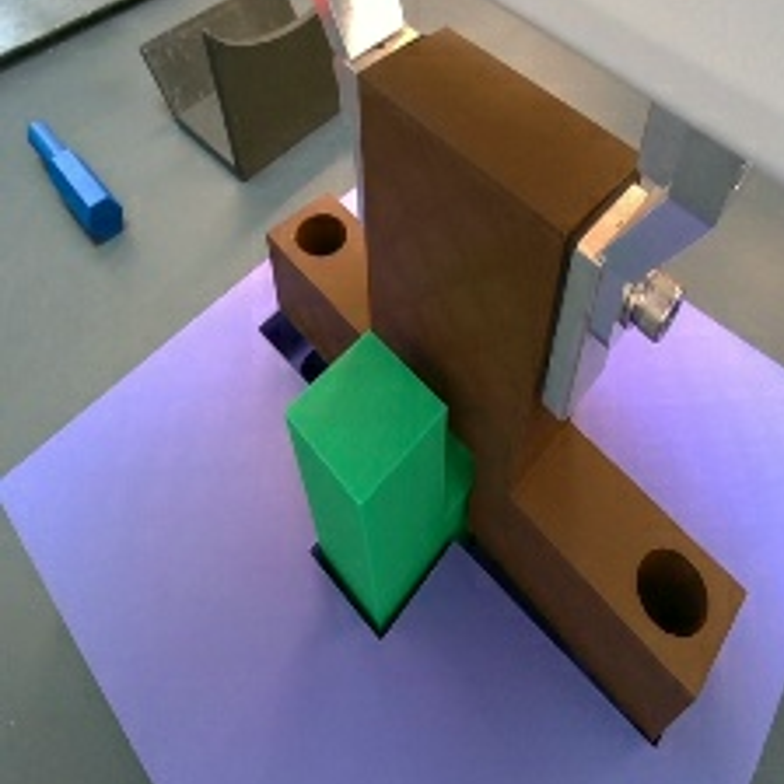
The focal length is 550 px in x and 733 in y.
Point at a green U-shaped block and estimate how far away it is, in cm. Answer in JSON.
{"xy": [386, 481], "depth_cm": 12.9}
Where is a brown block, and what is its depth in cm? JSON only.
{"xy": [323, 299], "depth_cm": 20.0}
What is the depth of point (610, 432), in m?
0.204
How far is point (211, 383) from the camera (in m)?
0.214
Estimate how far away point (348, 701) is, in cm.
15.9
